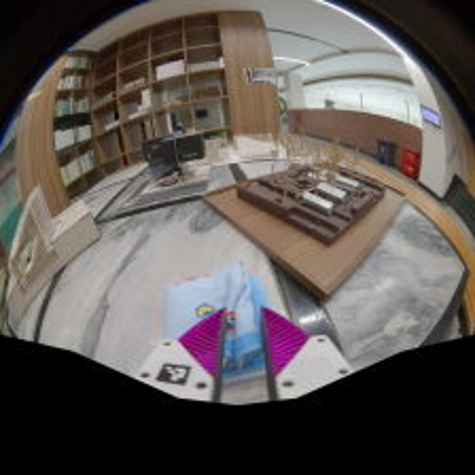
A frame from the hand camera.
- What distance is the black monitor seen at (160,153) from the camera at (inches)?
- 28.1in
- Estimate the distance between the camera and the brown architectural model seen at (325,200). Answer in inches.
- 14.8in
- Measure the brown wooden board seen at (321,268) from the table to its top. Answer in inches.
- 0.8in
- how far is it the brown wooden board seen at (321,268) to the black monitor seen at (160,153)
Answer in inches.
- 30.4in
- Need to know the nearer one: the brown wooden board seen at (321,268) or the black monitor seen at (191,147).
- the brown wooden board
